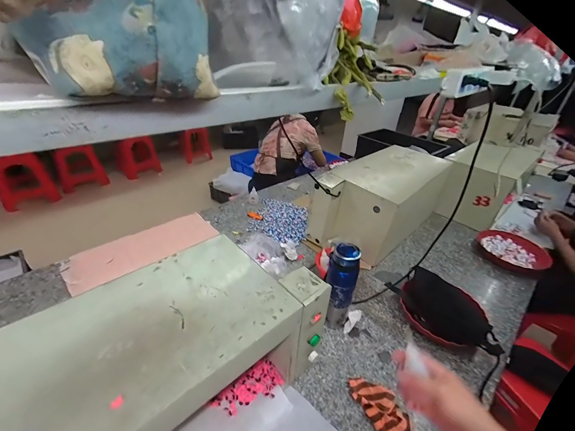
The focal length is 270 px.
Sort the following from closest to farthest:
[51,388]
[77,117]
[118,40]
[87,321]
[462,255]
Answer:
[118,40], [77,117], [51,388], [87,321], [462,255]

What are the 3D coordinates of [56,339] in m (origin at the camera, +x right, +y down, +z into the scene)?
(-0.370, 0.199, 0.431)

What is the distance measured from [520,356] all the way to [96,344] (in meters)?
1.34

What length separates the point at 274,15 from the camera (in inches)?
10.04

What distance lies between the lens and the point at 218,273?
574mm

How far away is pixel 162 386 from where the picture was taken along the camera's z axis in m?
0.39

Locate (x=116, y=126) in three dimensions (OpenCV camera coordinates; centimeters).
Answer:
(-13.1, -6.8, 20.6)

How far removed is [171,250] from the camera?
1.07m

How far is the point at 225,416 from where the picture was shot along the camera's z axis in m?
0.59

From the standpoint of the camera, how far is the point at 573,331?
131.2 cm

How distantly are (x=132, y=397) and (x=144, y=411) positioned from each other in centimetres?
2.8

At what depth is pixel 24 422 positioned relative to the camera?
13.16 inches

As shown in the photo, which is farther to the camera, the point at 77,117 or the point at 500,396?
the point at 500,396

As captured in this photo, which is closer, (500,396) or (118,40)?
(118,40)

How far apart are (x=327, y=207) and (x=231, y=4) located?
824 millimetres

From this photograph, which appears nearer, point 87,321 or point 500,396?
point 87,321

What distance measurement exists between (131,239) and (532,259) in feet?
5.32

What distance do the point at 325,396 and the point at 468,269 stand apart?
2.503ft

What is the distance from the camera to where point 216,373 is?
16.58 inches

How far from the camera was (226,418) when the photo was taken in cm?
59.2

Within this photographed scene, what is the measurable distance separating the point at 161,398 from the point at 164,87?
399mm

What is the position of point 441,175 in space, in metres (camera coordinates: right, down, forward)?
(0.728, -0.191, 1.278)

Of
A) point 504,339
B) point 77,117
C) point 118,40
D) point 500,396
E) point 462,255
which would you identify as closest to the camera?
point 118,40
